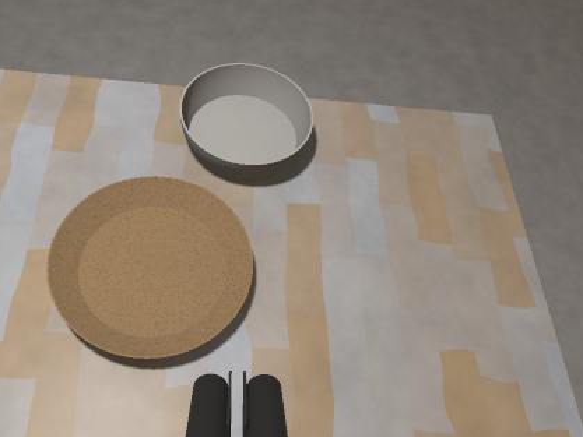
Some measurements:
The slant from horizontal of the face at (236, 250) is 39°.
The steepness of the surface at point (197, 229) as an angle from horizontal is 1°.
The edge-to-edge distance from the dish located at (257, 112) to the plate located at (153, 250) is 0.026 meters.
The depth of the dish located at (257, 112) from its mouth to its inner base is 0.034 meters.
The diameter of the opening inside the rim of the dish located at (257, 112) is 0.121 meters.
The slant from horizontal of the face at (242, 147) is 0°.
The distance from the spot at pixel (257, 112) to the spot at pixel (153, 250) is 0.190 meters.
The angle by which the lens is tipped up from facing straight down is 34°.
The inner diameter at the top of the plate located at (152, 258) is 0.159 meters.
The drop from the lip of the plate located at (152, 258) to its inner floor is 0.016 meters.
